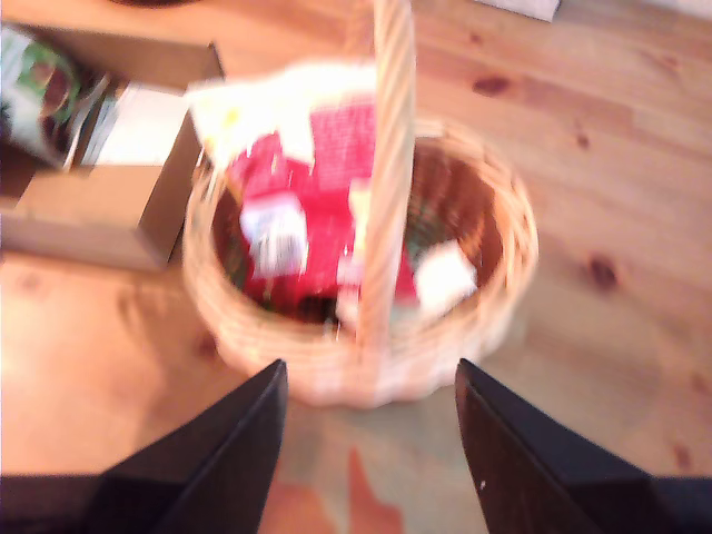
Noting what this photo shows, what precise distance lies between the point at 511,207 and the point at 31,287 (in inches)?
14.78

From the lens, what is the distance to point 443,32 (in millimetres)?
569

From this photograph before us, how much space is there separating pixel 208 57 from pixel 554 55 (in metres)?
0.368

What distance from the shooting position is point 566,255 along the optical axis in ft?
1.442

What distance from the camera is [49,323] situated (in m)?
0.394

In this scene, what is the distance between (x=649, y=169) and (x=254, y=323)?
41.6cm

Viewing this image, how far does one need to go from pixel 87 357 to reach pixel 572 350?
37.4 cm

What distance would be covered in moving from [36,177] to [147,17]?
231 mm

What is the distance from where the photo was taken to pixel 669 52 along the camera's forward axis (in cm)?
56.9

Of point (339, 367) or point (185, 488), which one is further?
point (339, 367)

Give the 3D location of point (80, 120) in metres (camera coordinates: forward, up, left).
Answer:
(0.480, 0.142, 0.268)

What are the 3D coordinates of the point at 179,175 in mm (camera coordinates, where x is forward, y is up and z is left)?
(426, 80, 155)

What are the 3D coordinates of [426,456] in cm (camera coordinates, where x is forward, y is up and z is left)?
(35.8, -13.3, -4.5)

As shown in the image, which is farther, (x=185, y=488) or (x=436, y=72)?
(x=436, y=72)

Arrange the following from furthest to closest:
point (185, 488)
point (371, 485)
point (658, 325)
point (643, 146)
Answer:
1. point (643, 146)
2. point (658, 325)
3. point (371, 485)
4. point (185, 488)

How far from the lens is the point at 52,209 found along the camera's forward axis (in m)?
0.440

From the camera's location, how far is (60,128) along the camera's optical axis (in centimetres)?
45.7

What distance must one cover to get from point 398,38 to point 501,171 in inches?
6.69

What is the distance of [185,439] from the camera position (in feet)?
0.294

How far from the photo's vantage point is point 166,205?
1.343ft

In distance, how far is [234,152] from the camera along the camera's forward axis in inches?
11.73

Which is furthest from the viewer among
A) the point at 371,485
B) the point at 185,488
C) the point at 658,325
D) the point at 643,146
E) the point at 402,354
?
the point at 643,146

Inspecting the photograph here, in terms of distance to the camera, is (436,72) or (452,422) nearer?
(452,422)
